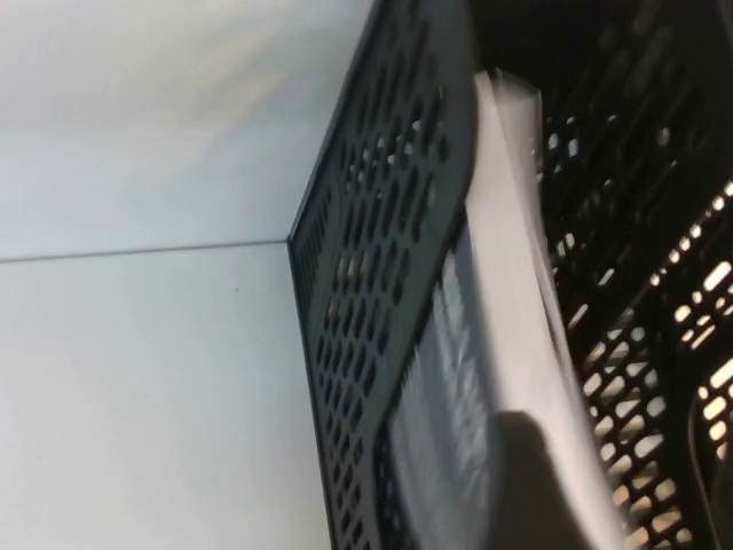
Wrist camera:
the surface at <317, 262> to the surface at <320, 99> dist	9.5 centimetres
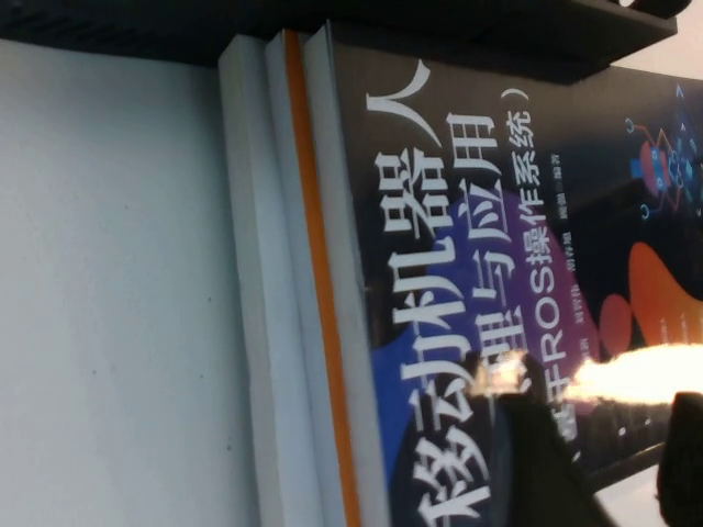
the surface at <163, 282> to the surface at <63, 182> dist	4.1 centimetres
